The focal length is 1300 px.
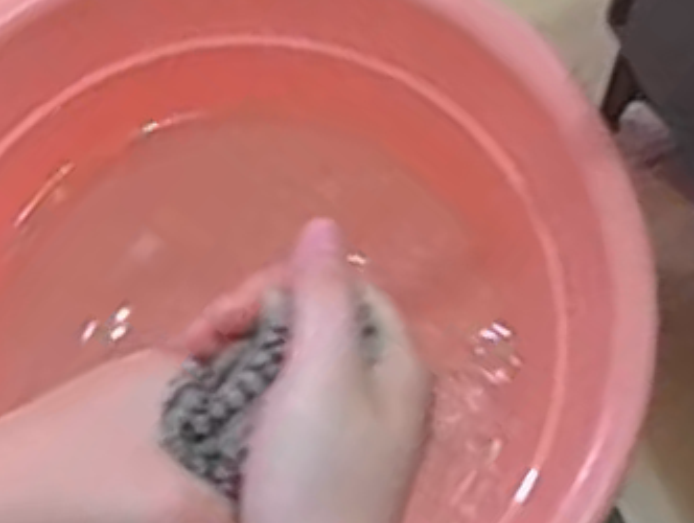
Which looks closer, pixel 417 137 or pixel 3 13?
pixel 3 13

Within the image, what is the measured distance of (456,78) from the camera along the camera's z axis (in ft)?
2.431

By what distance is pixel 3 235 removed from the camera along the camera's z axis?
84.8 cm

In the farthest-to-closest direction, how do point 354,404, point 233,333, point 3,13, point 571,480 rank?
point 3,13
point 571,480
point 233,333
point 354,404

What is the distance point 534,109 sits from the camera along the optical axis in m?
0.731

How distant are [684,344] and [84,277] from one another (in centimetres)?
39.5

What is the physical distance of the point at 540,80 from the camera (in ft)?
2.377

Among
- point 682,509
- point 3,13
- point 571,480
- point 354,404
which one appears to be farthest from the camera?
point 682,509

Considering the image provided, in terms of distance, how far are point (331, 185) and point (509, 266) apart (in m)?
0.129

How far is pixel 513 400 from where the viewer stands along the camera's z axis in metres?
0.809

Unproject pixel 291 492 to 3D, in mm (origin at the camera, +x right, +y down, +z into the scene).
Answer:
(-15, 63, 357)

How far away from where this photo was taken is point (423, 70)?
2.449 feet

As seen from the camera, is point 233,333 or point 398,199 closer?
point 233,333

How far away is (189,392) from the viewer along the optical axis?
1.327 ft

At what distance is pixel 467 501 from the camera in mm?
780

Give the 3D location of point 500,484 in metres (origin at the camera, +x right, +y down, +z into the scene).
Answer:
(0.092, 0.133, 0.779)

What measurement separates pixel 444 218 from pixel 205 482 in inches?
18.47

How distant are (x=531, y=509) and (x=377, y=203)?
0.830ft

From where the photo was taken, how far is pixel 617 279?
0.695m

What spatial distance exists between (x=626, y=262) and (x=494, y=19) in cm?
15.5

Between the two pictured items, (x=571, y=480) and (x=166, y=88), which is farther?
(x=166, y=88)

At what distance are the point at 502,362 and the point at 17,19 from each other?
1.176 ft

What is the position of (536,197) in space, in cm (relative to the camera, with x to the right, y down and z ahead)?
(10.9, -3.7, 74.8)
